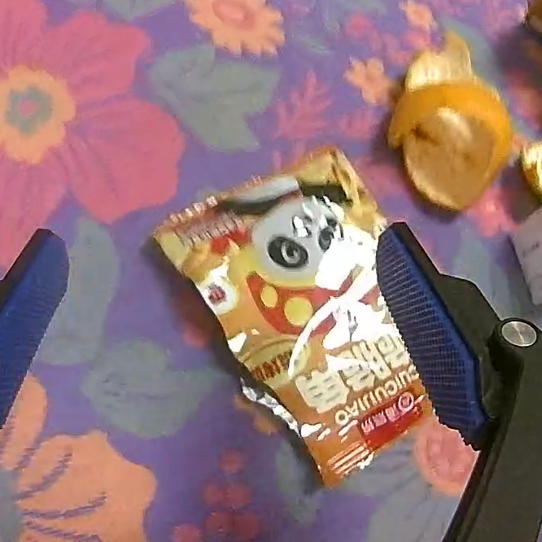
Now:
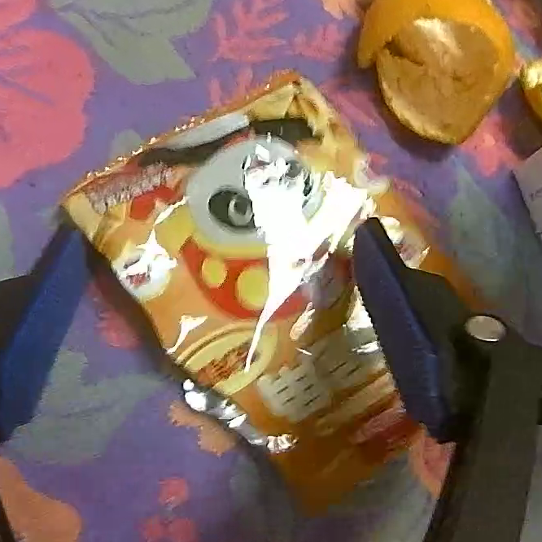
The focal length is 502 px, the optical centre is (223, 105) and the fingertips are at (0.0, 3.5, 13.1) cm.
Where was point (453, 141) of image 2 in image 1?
[460, 208]
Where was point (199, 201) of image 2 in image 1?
[261, 244]
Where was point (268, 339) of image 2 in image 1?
[305, 349]
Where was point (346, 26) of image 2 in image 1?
[380, 112]
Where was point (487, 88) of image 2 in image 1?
[487, 167]
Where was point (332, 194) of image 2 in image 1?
[359, 244]
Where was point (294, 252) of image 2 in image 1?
[328, 286]
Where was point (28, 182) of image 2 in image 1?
[131, 220]
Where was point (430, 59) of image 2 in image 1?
[447, 141]
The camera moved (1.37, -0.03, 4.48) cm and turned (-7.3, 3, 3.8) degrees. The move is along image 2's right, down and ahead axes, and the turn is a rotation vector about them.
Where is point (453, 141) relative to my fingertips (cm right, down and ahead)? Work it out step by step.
Match in image 1: (460, 208)
Lens distortion: too large to triangulate
Depth by eye ≈ 15.7 cm
Right of the camera ≈ 7.8 cm
Down from the camera ≈ 1.2 cm
Offset = (right, down, depth) - fingertips = (7.8, 1.2, 15.7) - (0.0, 3.5, 13.1) = (7.8, -2.3, 2.6) cm
Would the fingertips close on that exact spot? no
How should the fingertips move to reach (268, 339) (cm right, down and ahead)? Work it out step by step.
Match in image 1: (305, 349)
Lens distortion: too large to triangulate
Depth by eye ≈ 11.2 cm
Right of the camera ≈ 1.1 cm
Down from the camera ≈ 5.7 cm
Offset = (right, down, depth) - fingertips = (1.1, 5.7, 11.2) - (0.0, 3.5, 13.1) = (1.1, 2.2, -1.9) cm
Would the fingertips close on that exact spot? maybe
